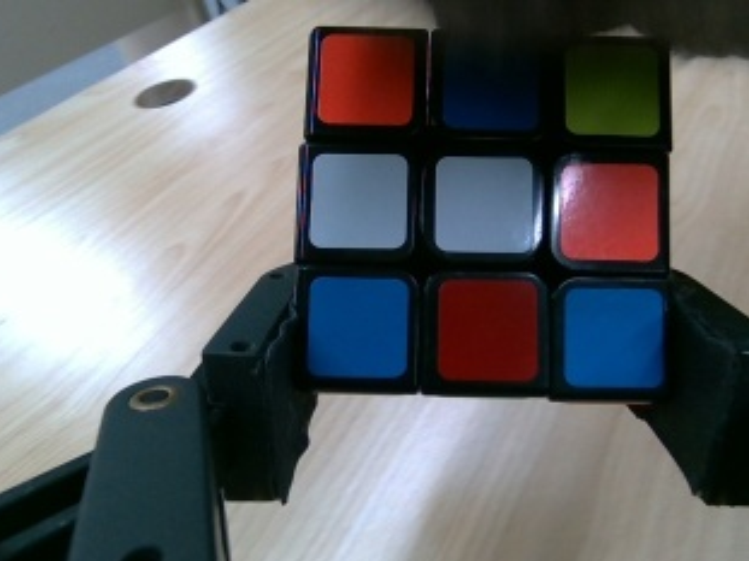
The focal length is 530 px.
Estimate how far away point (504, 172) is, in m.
0.085
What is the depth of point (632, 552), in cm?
15.5
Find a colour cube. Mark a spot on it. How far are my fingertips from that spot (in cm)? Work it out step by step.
Where the fingertips would meet: pixel (462, 298), depth: about 11.2 cm
Colour cube: pixel (482, 208), depth: about 8.5 cm
Ahead = object depth - fingertip depth = 8.5 - 11.2 = -2.7 cm
Right of the fingertips: about 0.1 cm
Down from the fingertips: about -1.5 cm
Total distance = sqrt(ahead^2 + right^2 + down^2) = sqrt((-2.7)^2 + 0.1^2 + (-1.5)^2) = 3.1 cm
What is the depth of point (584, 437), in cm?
18.2
